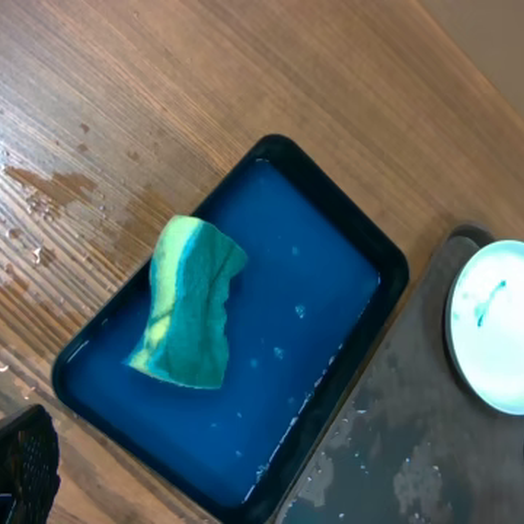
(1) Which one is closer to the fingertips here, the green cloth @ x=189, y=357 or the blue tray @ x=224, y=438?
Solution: The green cloth.
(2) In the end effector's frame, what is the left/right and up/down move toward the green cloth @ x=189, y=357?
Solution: Left by 7.0 cm, down by 13.1 cm.
